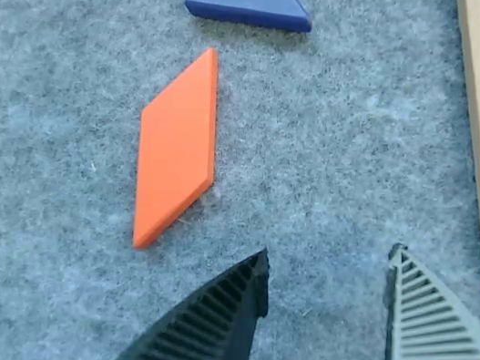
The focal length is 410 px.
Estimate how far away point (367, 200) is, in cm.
13.8
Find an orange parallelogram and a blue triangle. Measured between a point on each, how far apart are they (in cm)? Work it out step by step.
Orange parallelogram: pixel (178, 121), depth ≈ 14.2 cm
Blue triangle: pixel (264, 5), depth ≈ 14.4 cm
Difference in the image plane ≈ 5.0 cm
Depth difference = 14.4 - 14.2 = 0.2 cm
Total distance = √(difference in the image plane² + depth difference²) = √(5.0² + 0.2²) = 5.0 cm
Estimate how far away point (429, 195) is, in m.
0.135
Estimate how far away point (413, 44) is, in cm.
14.4
